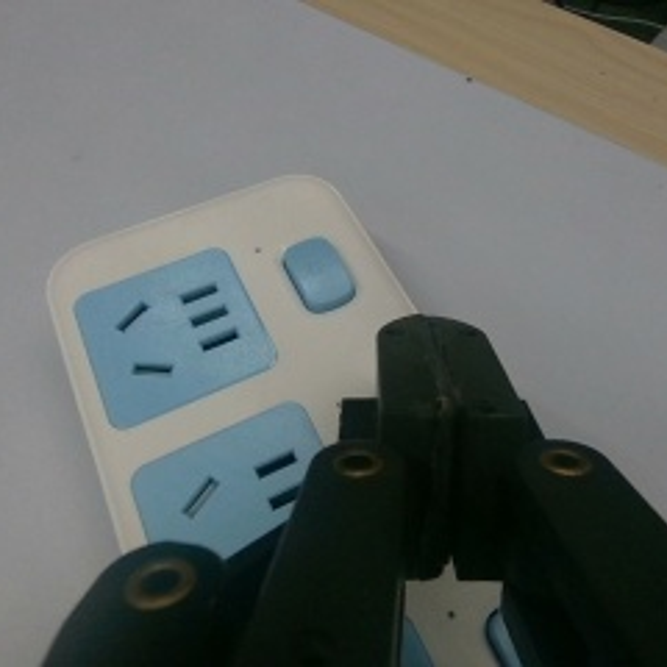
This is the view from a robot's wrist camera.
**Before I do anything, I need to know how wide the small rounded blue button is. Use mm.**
About 13 millimeters

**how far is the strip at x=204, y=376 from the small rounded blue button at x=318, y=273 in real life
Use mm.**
About 32 millimeters

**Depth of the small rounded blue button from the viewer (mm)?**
About 130 millimeters

